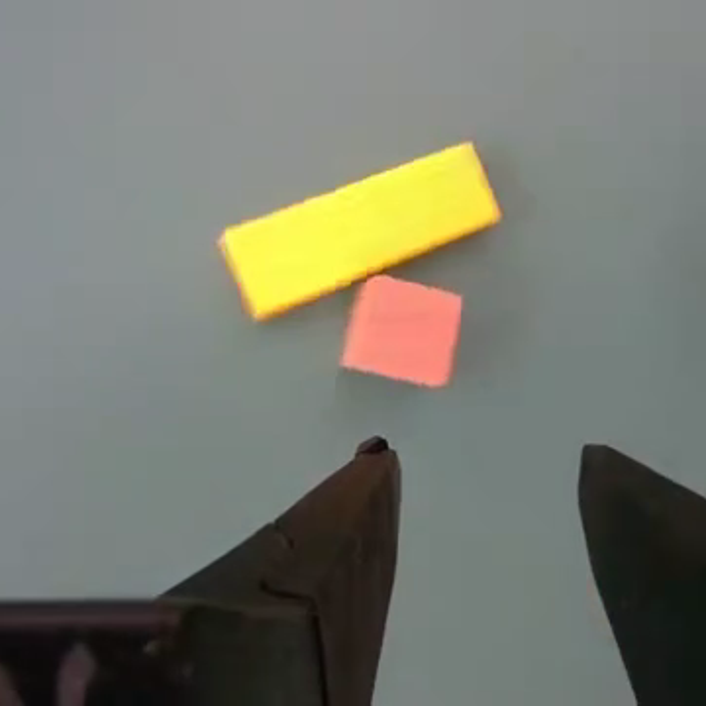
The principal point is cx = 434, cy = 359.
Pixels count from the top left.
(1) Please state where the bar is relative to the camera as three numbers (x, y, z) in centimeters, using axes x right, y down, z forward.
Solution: [-2.4, -4.1, 20.6]
